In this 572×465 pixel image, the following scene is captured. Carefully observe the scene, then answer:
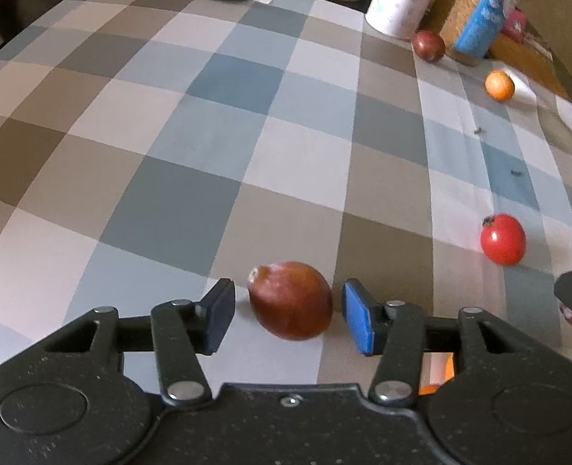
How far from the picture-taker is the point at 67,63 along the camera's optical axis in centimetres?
23.4

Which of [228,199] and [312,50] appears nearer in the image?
[228,199]

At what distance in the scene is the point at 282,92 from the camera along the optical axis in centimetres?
26.2

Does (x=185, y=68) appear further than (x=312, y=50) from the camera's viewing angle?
No

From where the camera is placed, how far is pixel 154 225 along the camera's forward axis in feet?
0.603

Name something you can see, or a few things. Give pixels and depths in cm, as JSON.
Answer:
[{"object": "brown-red oval fruit", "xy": [290, 300], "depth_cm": 14.2}, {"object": "tomato", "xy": [503, 239], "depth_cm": 20.2}, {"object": "checked tablecloth", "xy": [175, 123], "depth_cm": 22.3}]

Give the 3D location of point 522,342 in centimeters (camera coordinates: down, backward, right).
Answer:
(3.0, -7.3, 6.0)

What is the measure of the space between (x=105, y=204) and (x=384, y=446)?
0.613 feet

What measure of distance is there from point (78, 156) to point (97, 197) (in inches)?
1.51

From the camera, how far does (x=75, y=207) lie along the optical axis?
177 mm

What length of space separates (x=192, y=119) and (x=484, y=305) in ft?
0.766

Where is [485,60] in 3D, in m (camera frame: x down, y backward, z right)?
(-0.234, -0.389, 0.279)

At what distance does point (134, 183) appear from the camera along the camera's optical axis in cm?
19.4

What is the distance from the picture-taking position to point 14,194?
6.70 inches

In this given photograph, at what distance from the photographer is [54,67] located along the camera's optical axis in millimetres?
230

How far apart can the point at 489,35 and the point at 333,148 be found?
0.294 m

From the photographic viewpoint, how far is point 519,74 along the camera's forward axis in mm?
380

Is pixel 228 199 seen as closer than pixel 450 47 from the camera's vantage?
Yes
